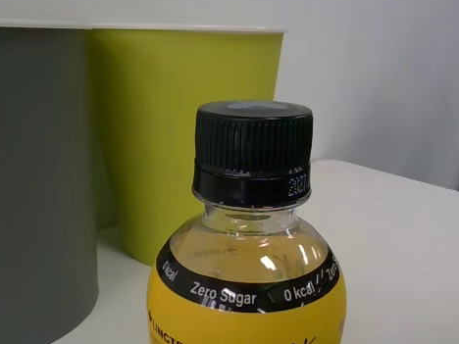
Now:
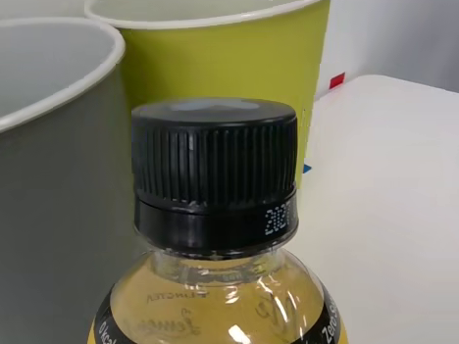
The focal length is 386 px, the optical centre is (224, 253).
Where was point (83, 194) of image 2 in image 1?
[28, 135]
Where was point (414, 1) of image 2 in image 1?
[370, 106]
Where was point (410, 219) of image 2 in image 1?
[361, 261]
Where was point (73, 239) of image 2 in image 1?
[8, 181]
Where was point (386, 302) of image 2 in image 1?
hidden
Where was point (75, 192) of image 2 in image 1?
[19, 128]
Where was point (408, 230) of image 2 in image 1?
[358, 270]
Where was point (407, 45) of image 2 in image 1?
[366, 142]
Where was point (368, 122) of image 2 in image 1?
[328, 190]
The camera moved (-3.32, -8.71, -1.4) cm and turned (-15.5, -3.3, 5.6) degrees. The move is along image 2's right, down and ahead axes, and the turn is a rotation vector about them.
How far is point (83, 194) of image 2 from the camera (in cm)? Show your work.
Same point in image 1: (28, 135)
Lens distortion: small
Without the rotation = (28, 135) rotated by (15.5, 3.3, -5.6) degrees = (17, 35)
Parallax in y = 35 - 194 = -159 px
Pixels from centre = 35 - 253 = -218 px
Depth = (focal length · move down - pixels from centre · move ahead) / parallax = (386 · (-8.71) - (-218) · (-1.4)) / (-159) = (-3362.06 - 305.2) / (-159) = -3667.26 / (-159) = 23.1 cm
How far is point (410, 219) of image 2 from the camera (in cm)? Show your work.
Same point in image 1: (361, 261)
Lens distortion: small
Without the rotation = (361, 261) rotated by (15.5, 3.3, -5.6) degrees = (387, 138)
Parallax in y = 138 - 219 = -81 px
Pixels from centre = 138 - 253 = -115 px
Depth = (focal length · move down - pixels from centre · move ahead) / parallax = (386 · (-8.71) - (-115) · (-1.4)) / (-81) = (-3362.06 - 161) / (-81) = -3523.06 / (-81) = 43.5 cm
